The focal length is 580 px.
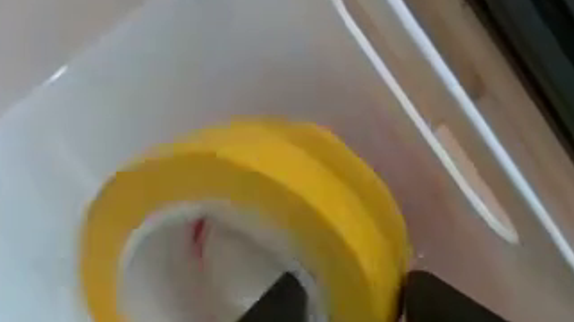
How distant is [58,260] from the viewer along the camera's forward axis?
164 millimetres

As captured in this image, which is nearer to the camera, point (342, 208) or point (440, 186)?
point (342, 208)

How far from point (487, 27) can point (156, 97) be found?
87mm

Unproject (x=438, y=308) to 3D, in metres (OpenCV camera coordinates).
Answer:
(0.023, 0.022, 0.086)

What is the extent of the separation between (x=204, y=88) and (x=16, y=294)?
80 millimetres

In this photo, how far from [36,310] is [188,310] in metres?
0.066

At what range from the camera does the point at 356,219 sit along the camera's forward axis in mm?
103

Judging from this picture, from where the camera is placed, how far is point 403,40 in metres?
0.149

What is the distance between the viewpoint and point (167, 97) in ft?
0.515

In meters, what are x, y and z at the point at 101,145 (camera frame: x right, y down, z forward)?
(-0.050, -0.004, 0.160)

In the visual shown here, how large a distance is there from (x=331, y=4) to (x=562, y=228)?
8.6cm

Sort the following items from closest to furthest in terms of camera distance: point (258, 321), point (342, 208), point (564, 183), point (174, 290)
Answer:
point (258, 321) < point (342, 208) < point (174, 290) < point (564, 183)

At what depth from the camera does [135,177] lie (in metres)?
0.111

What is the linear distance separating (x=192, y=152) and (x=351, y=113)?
60 millimetres

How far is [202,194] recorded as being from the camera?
0.347 ft

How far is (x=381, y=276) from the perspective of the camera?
9.9 cm

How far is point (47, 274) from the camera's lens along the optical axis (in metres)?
0.164

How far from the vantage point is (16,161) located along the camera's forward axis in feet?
0.528

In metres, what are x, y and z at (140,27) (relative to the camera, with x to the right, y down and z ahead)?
(-0.037, -0.034, 0.153)

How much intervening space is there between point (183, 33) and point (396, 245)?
81 mm

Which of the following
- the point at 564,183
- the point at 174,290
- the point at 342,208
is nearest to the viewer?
the point at 342,208

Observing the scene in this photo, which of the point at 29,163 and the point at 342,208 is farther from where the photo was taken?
the point at 29,163

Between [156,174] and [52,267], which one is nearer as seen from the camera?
[156,174]
